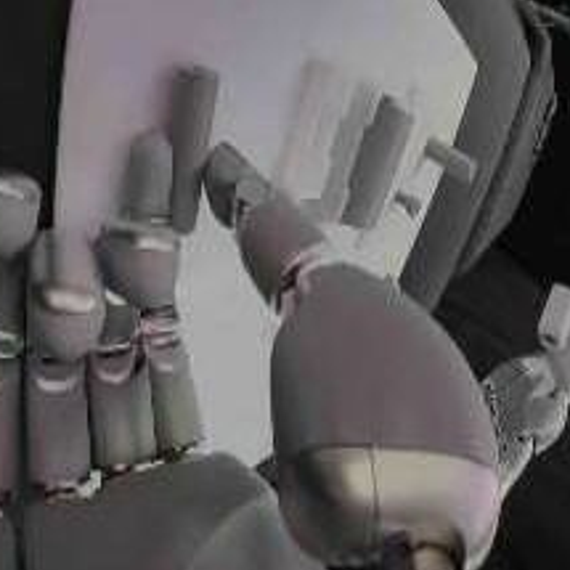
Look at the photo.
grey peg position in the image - (192, 133)
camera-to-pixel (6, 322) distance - 7 centimeters.
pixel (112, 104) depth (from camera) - 10 centimeters.
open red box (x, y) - Open red box not found.
